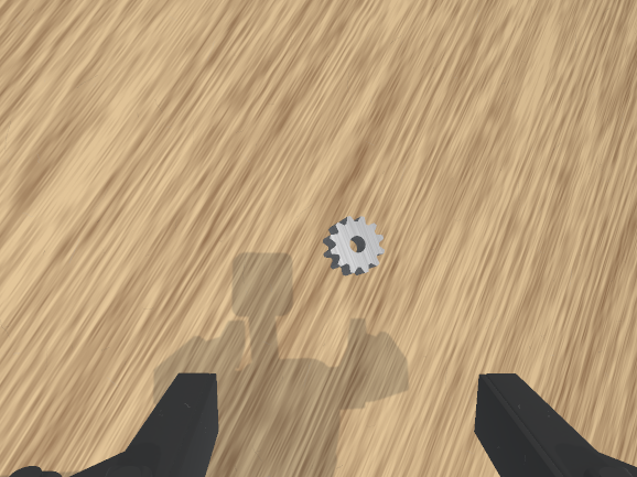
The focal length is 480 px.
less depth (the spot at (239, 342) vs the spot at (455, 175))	spot at (239, 342)
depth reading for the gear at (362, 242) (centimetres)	30
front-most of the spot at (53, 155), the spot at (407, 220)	spot at (53, 155)
